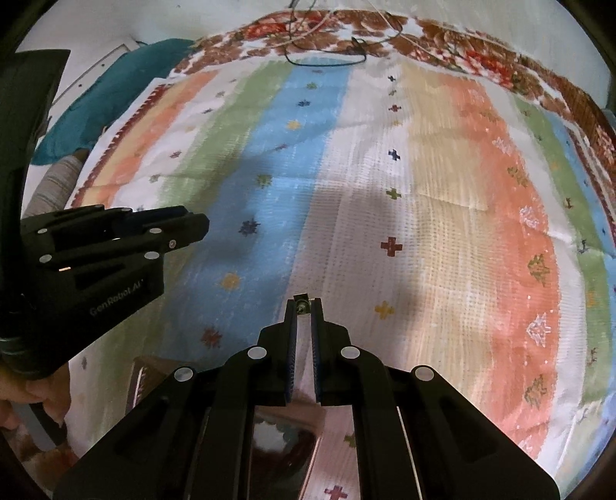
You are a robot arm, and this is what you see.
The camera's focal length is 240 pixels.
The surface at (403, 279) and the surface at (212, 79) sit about 60.0 cm from each other.
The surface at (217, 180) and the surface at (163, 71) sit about 68.8 cm from each other.
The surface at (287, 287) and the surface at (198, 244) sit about 11.5 cm from each other.
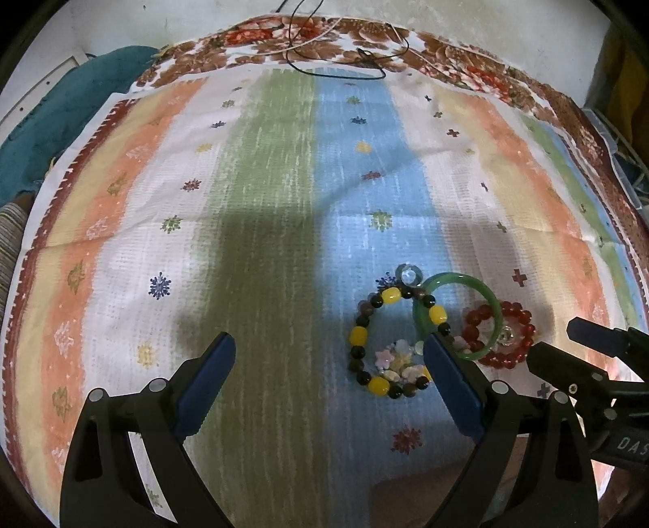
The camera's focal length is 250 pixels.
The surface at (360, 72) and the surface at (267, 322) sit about 49.3 cm from each other.
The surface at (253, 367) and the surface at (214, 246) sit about 10.3 cm from each other.
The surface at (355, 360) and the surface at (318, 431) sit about 5.5 cm from each other.
